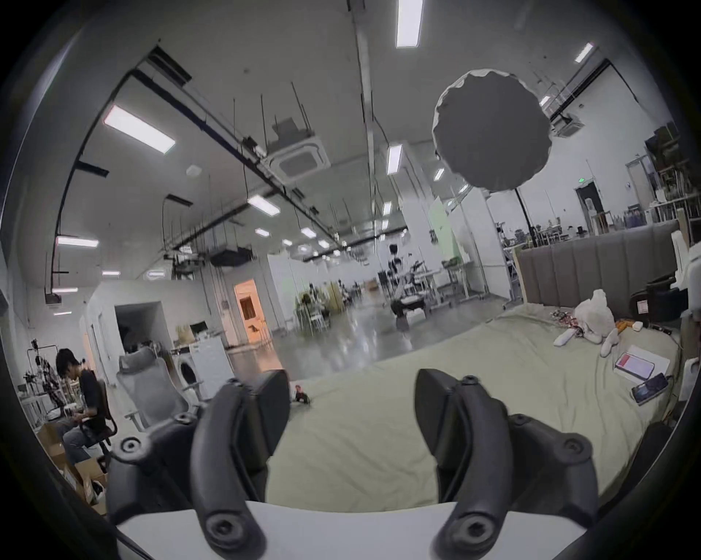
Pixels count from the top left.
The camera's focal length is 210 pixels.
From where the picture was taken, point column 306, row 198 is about 8.11 m away.
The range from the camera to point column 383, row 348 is 2.83 m.
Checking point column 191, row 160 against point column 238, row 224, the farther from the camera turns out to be point column 238, row 224.
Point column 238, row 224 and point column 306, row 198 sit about 3.15 m from each other.
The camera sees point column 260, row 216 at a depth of 7.96 m.
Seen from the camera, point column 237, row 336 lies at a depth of 7.16 m.
